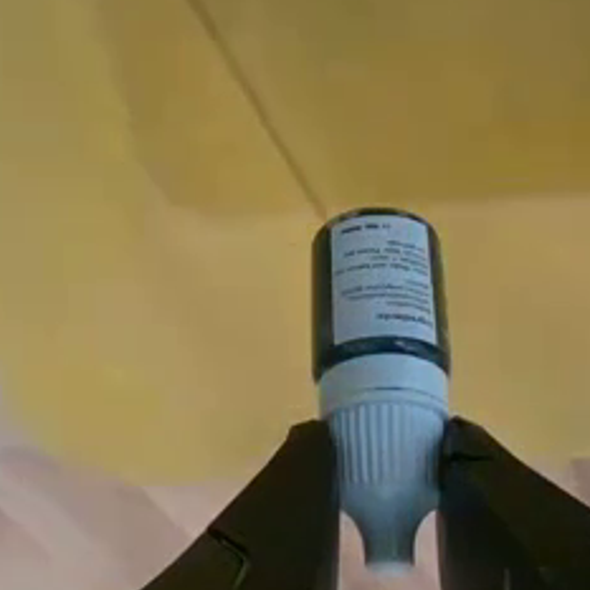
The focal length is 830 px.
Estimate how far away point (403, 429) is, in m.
0.100
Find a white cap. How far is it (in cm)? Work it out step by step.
Location: (386, 388)
Opposite edges: (383, 355), (383, 573)
Span in the image = 573 − 355 = 218 px
True span ≈ 2.7 cm
Depth = focal length × true span / span in the image = 830 × 2.7 / 218 = 10.3 cm
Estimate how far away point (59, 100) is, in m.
0.165
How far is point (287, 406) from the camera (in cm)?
21.4
